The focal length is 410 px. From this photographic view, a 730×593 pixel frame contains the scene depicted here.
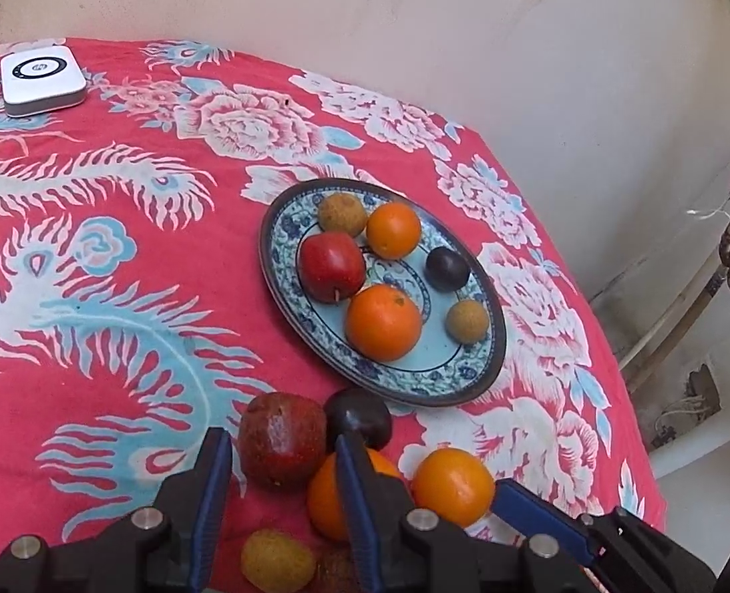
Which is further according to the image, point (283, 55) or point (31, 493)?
point (283, 55)

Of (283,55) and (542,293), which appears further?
(283,55)

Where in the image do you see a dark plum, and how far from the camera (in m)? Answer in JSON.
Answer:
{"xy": [358, 418], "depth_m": 0.146}

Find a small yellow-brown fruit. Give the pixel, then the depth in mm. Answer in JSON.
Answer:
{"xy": [278, 561], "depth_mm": 103}

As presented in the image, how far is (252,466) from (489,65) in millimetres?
483

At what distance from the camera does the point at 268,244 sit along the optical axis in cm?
18.5

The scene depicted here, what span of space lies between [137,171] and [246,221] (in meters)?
0.069

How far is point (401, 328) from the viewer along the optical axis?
0.173 meters

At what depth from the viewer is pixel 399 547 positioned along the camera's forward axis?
0.231 feet

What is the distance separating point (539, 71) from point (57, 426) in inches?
22.72

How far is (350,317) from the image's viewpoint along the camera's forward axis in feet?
0.574

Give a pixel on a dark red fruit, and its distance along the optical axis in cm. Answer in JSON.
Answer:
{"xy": [282, 438], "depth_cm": 12.1}

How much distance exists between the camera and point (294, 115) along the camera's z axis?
30.2cm

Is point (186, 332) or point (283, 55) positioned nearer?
point (186, 332)

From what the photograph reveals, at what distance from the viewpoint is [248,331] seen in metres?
0.167

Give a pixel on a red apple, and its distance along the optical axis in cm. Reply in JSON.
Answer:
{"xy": [332, 266], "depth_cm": 17.6}

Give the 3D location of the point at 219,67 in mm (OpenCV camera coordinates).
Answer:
(-117, -208, 307)

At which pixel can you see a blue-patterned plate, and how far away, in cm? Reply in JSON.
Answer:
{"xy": [432, 396], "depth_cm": 18.0}

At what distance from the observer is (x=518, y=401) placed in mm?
228

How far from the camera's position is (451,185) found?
0.354m

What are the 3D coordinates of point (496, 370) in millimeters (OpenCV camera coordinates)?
(71, 37, 208)

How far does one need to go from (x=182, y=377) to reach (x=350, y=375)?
0.066m
